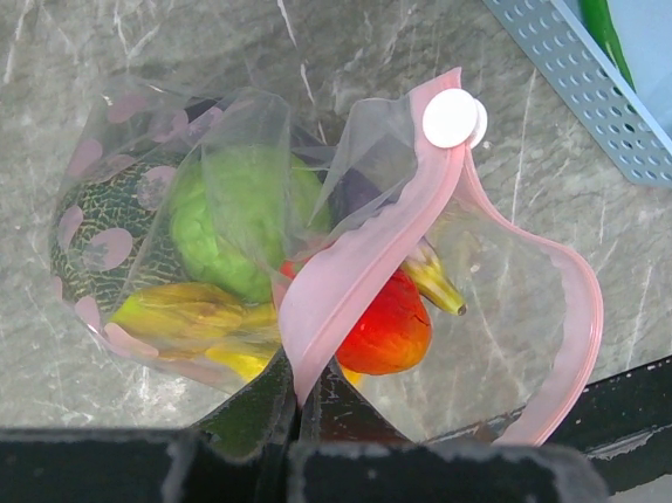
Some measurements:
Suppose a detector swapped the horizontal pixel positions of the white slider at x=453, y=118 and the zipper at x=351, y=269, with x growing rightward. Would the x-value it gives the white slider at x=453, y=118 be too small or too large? Too small.
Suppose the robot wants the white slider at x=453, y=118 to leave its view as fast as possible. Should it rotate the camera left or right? Left.
